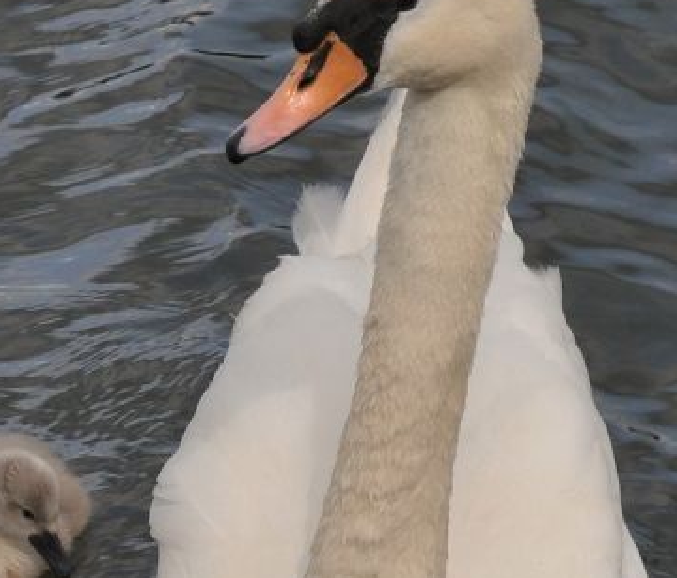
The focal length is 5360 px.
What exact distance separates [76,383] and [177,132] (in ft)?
10.1

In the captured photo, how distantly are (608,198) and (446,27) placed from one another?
28.9 feet

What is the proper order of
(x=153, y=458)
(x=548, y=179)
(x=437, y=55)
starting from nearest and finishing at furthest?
1. (x=437, y=55)
2. (x=153, y=458)
3. (x=548, y=179)

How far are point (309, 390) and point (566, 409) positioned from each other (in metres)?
0.80

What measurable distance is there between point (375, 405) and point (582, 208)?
745 cm

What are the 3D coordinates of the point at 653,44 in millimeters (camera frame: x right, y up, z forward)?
(1410, 1094, 24022)

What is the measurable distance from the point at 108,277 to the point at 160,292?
0.87ft

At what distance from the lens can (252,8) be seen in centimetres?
2423

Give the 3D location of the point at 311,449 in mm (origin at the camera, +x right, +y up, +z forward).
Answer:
(-82, -483, 16182)

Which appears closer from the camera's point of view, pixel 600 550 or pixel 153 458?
pixel 600 550

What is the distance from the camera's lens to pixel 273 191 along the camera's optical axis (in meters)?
21.9

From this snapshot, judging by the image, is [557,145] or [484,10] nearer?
[484,10]

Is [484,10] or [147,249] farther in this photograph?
[147,249]

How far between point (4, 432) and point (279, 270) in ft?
5.25

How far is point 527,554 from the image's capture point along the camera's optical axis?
15831 millimetres

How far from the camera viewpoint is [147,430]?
1902 centimetres

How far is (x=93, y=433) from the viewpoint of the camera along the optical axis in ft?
62.5

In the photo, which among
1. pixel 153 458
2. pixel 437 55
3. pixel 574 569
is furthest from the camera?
pixel 153 458

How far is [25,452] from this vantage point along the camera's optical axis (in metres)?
17.5

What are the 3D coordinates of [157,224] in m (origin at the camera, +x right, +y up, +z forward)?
(-0.72, 0.25, 21.31)

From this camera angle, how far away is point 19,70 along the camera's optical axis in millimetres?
23226

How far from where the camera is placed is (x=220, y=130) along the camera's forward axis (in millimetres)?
22589

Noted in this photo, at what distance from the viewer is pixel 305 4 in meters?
24.4
